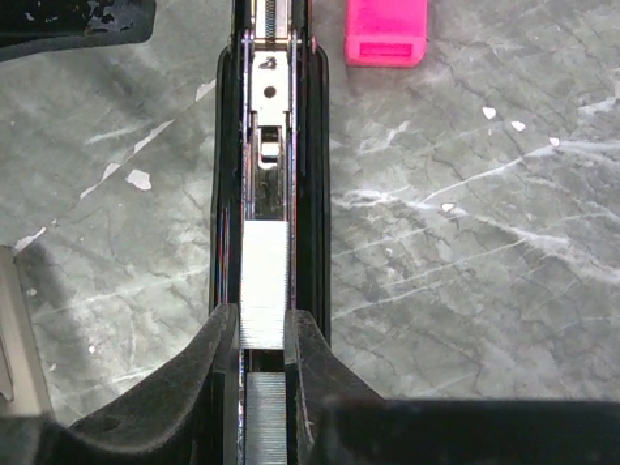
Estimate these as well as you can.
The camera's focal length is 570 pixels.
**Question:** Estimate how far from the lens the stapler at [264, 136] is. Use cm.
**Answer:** Maybe 16.5 centimeters.

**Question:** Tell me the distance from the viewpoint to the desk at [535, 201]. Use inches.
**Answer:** I'd say 7.6 inches.

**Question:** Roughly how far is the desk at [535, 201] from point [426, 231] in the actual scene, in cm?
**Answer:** Just about 3.8 centimeters.

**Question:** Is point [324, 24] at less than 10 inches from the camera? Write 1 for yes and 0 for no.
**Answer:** 1

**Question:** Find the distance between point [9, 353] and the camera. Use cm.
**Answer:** I'd estimate 18.0 centimeters.

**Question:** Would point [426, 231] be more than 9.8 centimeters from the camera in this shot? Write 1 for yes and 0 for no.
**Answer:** 1

